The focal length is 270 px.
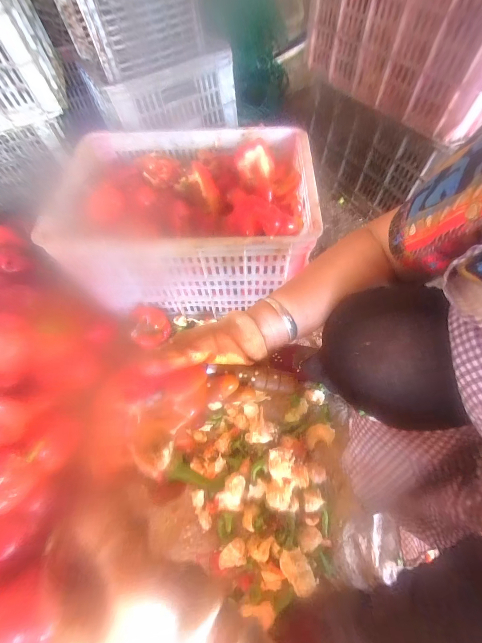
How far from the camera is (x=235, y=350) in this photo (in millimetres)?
262

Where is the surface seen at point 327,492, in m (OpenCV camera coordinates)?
(0.165, 0.329, 0.519)

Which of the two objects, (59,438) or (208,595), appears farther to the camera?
(59,438)

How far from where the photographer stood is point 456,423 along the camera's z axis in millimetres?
241

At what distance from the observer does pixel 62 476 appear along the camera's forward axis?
0.516m

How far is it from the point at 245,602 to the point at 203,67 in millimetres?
1186

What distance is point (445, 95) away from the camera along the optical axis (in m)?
0.534

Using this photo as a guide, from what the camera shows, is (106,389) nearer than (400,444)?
No

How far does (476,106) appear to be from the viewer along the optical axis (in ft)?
1.725

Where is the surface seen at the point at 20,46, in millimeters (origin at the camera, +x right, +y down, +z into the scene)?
(-476, -594, 584)

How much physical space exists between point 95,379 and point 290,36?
225.3 cm

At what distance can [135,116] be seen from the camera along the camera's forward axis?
2.427ft

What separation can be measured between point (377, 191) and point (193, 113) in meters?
0.575

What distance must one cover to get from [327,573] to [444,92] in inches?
36.29

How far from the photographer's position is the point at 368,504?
0.326m

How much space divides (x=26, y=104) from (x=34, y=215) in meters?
0.320

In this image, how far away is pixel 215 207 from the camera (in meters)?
0.523

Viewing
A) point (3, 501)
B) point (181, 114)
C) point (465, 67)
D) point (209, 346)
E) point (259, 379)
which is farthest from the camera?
point (181, 114)

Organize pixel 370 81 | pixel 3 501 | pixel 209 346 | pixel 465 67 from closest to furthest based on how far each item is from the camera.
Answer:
1. pixel 209 346
2. pixel 3 501
3. pixel 465 67
4. pixel 370 81

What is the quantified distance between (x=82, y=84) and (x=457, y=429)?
4.527 feet

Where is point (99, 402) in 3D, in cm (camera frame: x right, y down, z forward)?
(-31.4, 17.9, 60.0)

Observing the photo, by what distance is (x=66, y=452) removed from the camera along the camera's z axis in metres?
0.536

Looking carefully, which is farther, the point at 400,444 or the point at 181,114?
the point at 181,114
